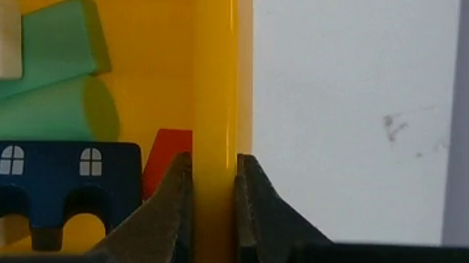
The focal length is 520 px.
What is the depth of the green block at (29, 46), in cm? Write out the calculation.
Real size ≈ 2.4 cm
Edge pixels: (22, 21), (40, 87)
Apparent size = √((40 - 22)² + (87 - 21)²) = 68 px
Depth = focal length · real size / apparent size = 520 · 2.4 / 68 = 18.4 cm
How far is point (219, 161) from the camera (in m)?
0.12
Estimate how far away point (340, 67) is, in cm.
40.4
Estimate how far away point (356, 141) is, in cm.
40.9
